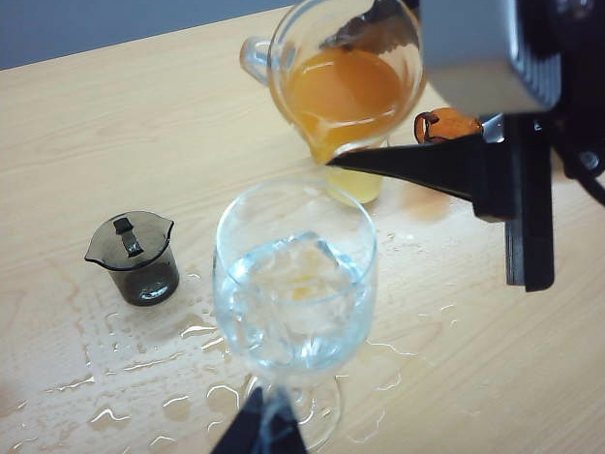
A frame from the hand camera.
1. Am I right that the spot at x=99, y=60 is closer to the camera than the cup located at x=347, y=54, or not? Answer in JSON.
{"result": false}
